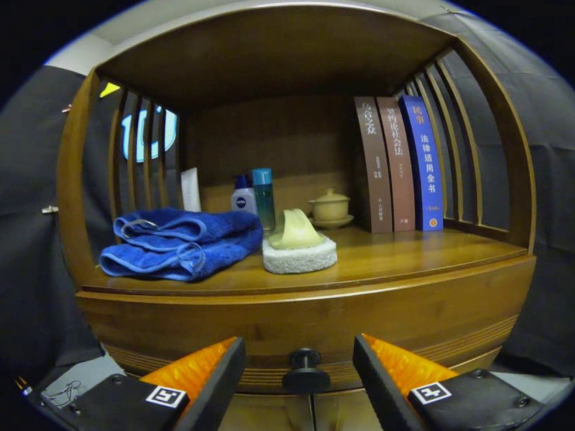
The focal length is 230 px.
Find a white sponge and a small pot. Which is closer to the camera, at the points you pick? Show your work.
White sponge: at (317, 257), depth ≈ 21.0 cm
Small pot: at (330, 206), depth ≈ 41.0 cm
Comparison: 21.0 < 41.0
Closer: white sponge
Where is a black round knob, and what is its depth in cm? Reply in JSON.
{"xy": [304, 359], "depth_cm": 16.2}
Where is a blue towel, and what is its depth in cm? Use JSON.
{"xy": [184, 243], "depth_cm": 22.6}
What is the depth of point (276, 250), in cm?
21.7
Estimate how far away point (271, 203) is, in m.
0.438
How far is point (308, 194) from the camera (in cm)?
50.2
